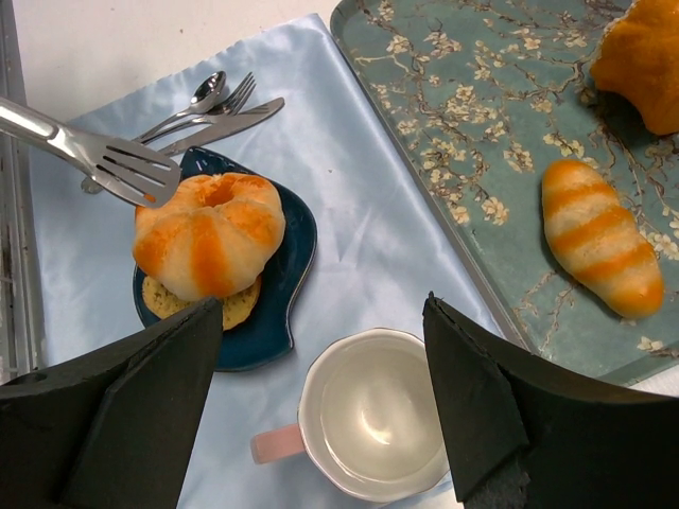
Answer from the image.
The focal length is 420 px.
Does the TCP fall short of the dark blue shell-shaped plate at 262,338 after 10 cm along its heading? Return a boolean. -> False
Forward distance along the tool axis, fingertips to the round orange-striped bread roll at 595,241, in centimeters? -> Around 11.2 cm
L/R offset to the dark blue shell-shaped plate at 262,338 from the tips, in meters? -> Left: 0.053 m
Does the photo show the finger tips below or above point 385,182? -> Below
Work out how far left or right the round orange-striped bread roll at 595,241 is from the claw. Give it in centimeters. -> Right: 18.4 cm
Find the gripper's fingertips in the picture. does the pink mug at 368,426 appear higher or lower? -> Lower
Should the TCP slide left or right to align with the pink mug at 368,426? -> Right
